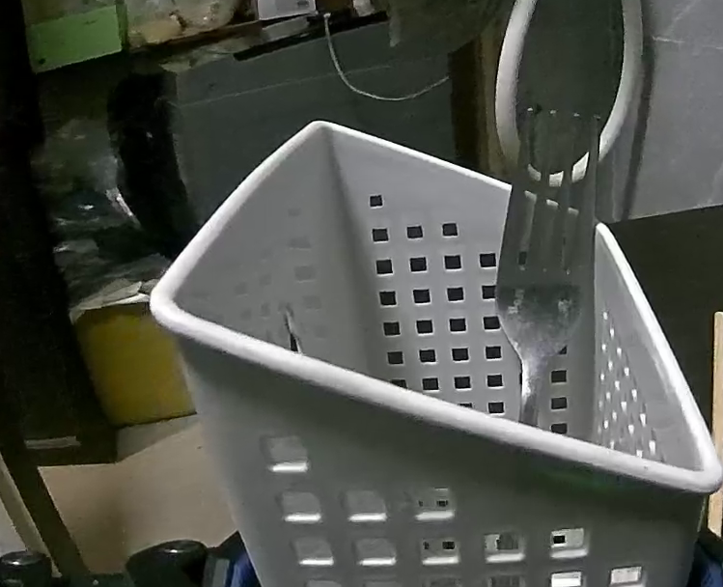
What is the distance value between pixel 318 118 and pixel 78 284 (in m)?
0.787

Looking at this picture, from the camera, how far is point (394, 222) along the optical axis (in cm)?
20.4

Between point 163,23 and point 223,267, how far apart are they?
1.883m

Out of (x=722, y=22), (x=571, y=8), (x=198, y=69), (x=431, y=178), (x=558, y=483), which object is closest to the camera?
(x=558, y=483)

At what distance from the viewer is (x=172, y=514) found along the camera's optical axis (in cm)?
141.3

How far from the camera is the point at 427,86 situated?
1084 mm

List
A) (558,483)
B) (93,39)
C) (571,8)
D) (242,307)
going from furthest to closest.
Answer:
(93,39) → (571,8) → (242,307) → (558,483)

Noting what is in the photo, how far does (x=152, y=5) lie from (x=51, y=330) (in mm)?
890

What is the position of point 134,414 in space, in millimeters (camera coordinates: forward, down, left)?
(1693, 286, 562)

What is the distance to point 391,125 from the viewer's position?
1108mm

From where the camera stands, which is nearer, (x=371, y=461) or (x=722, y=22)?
(x=371, y=461)

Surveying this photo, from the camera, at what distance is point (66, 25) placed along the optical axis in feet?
5.401

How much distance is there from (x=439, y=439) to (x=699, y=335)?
0.359 metres

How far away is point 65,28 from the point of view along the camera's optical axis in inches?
64.85

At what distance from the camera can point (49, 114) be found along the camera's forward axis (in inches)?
68.76

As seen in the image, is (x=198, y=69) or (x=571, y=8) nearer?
(x=571, y=8)

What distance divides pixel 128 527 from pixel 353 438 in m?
1.472

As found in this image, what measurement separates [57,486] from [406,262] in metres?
1.620

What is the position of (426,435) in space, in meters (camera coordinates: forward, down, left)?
(0.086, 0.017, -0.008)

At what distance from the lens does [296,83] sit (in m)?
1.063

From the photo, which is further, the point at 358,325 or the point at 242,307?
the point at 358,325

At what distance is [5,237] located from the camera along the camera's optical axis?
1.423m

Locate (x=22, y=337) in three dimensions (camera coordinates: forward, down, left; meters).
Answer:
(1.514, 0.086, 0.777)
